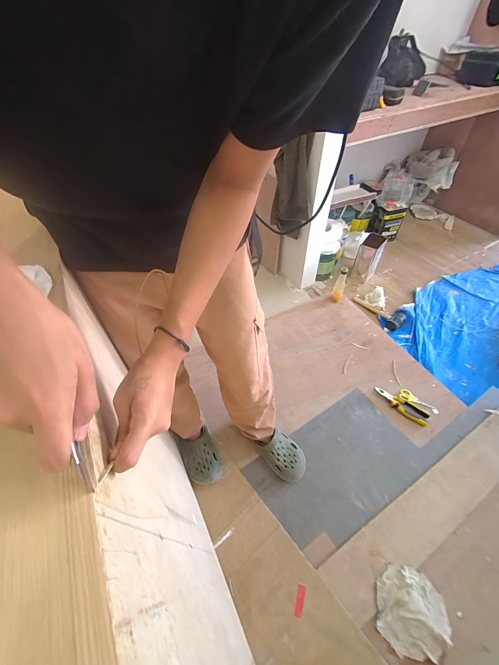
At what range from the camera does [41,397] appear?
0.180 meters

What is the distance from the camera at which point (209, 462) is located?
35.07 inches

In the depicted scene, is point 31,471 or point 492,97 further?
point 492,97

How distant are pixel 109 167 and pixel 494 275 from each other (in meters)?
2.230

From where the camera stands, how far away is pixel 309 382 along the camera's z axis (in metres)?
1.142

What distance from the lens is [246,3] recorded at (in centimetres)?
16.7

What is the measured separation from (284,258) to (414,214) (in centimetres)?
129.7

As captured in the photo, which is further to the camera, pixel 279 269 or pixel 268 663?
pixel 279 269

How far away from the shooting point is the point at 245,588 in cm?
72.5

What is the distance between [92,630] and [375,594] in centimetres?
86.6

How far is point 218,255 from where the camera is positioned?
1.065 feet

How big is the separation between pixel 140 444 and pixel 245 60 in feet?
1.055

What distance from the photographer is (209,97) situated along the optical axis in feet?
0.740

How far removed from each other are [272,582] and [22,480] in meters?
0.805

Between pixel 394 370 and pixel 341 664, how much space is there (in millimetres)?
917

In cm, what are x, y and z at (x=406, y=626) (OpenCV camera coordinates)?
(38.5, 72.5, 67.3)

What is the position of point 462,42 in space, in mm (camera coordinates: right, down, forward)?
(1258, -1711, 1614)

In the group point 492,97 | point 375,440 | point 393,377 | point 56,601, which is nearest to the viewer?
point 56,601

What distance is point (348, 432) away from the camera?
101.1 cm

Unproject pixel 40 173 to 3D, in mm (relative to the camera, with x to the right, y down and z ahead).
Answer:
(-209, -159, 274)

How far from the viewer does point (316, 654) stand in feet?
2.118

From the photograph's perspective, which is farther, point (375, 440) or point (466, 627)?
point (375, 440)

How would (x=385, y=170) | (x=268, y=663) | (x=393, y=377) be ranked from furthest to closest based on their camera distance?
(x=385, y=170), (x=393, y=377), (x=268, y=663)
